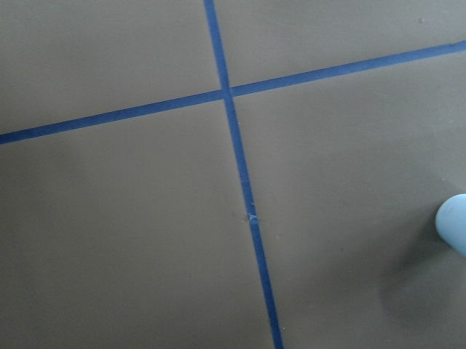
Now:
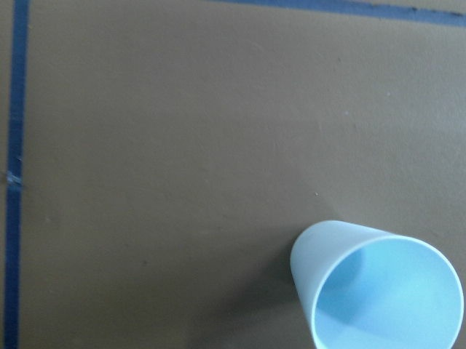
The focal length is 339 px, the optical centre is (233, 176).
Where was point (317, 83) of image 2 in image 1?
[428, 107]
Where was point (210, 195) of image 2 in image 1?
[373, 198]
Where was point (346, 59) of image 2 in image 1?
[444, 86]
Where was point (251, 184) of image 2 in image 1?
[398, 183]
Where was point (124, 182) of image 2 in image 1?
[317, 202]
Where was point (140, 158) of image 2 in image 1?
[324, 185]
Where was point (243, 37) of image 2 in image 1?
[372, 91]
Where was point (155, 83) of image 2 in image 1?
[323, 137]
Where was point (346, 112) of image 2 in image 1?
[452, 120]
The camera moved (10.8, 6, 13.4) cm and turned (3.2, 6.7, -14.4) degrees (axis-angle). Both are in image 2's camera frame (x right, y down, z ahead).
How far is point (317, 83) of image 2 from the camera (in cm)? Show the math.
Match in image 1: (428, 107)
Lens distortion: small
With the camera's turn undone = (428, 107) rotated by (-3.2, -6.7, 14.4) degrees = (386, 172)
Disparity in y = 172 - 83 = 89 px
Pixels from centre = 172 - 176 = -4 px
Depth = (focal length * move down - pixels from centre * move ahead) / disparity = (339 * 6 - (-4) * 13.4) / 89 = (2034 - (-53.6)) / 89 = 2087.6 / 89 = 23.5 cm
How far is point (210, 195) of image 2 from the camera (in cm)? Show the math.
Match in image 1: (373, 198)
Lens distortion: small
With the camera's turn undone = (373, 198) rotated by (-3.2, -6.7, 14.4) degrees = (318, 244)
Disparity in x = 318 - 210 = 108 px
Pixels from centre = 318 - 233 = 85 px
Depth = (focal length * move right - pixels from centre * move ahead) / disparity = (339 * 10.8 - 85 * 13.4) / 108 = (3661.2 - 1139) / 108 = 2522.2 / 108 = 23.4 cm
